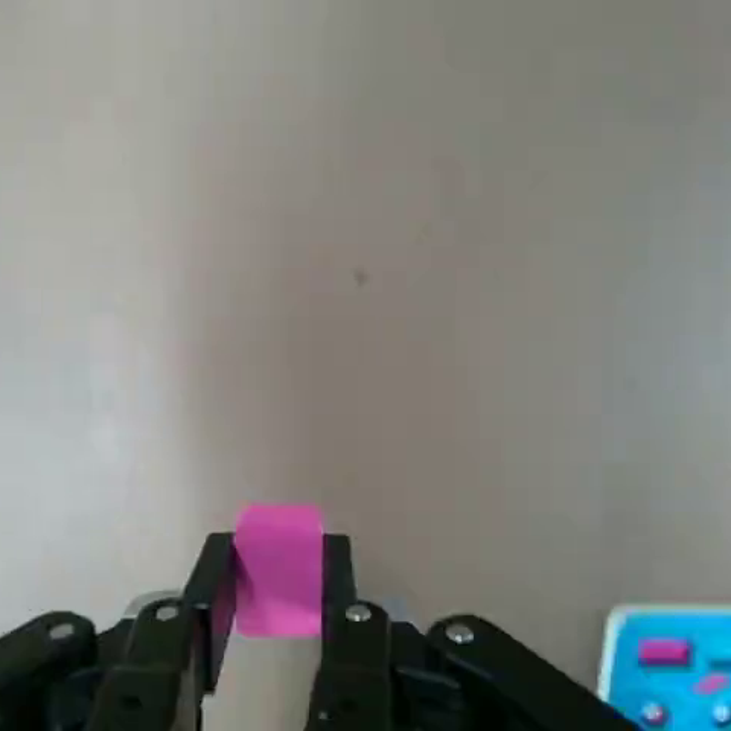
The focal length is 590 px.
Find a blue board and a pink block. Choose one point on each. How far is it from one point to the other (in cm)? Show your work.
Blue board: pixel (683, 669), depth ~ 27.1 cm
Pink block: pixel (276, 536), depth ~ 14.6 cm
Gap across the image ~ 20.5 cm
Depth gap = 27.1 - 14.6 = 12.5 cm
Total distance = sqrt(gap across the image**2 + depth gap**2) = sqrt(20.5**2 + 12.5**2) = 24.0 cm
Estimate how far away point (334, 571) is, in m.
0.13
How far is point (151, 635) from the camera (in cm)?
10.1
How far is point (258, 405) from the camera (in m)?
0.25
